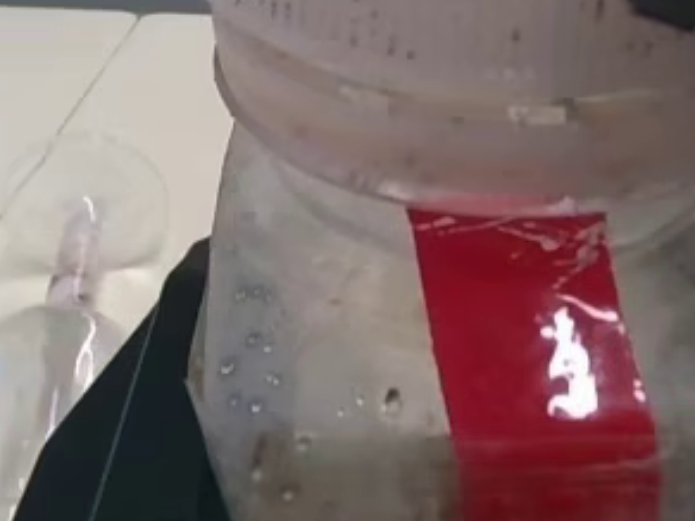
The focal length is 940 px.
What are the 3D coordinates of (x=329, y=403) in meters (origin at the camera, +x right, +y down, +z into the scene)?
(-0.001, 0.009, 0.059)

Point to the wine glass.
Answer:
(20, 405)

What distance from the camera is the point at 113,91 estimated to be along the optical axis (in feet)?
1.668

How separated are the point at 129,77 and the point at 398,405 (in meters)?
0.494

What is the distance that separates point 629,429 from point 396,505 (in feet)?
0.049

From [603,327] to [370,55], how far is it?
0.022 meters

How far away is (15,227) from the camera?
1.343 feet

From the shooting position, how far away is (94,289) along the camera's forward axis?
1.221 feet

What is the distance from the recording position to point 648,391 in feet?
0.186

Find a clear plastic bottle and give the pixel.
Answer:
(510, 369)

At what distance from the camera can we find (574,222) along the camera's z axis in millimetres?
59

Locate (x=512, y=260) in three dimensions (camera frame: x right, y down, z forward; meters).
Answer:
(0.010, 0.000, 0.059)

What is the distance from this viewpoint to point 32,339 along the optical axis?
305mm

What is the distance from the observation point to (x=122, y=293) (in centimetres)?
37.2

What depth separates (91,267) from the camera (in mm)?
383
